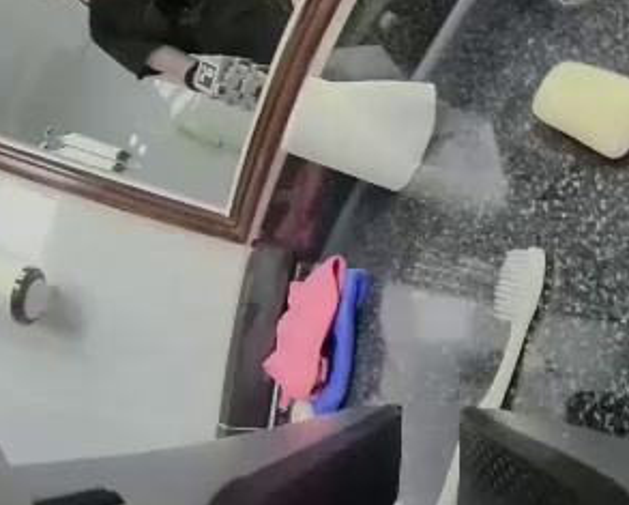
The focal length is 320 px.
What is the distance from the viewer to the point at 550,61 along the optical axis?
0.125 metres

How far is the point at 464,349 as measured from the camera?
14.9 cm

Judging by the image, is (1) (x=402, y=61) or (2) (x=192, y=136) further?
(2) (x=192, y=136)

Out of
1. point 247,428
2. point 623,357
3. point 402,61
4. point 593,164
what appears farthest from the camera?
point 247,428

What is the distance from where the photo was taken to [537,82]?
0.133 metres

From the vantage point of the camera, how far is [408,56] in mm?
280

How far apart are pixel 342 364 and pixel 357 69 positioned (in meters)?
0.275

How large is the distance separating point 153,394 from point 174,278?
0.461 feet

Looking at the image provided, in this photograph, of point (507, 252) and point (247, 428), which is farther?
point (247, 428)

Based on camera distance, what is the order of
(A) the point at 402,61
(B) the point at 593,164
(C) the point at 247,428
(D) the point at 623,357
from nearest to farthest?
(D) the point at 623,357, (B) the point at 593,164, (A) the point at 402,61, (C) the point at 247,428

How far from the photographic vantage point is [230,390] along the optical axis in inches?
16.05

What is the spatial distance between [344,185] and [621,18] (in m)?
0.315

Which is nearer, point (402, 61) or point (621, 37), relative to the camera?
point (621, 37)

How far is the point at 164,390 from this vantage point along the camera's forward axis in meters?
0.390

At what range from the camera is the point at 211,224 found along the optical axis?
41.2 centimetres

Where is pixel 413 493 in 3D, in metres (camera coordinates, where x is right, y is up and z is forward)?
(0.047, -0.142, 0.159)

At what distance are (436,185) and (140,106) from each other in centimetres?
165.2

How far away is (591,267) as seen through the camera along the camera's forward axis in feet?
0.292

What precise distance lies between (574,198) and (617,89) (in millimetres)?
48

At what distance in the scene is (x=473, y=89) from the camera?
0.193 m

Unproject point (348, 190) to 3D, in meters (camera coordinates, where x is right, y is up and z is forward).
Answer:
(0.039, 0.074, 0.384)

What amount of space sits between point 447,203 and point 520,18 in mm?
142

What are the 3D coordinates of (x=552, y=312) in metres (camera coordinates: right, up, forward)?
(0.092, -0.025, 0.102)
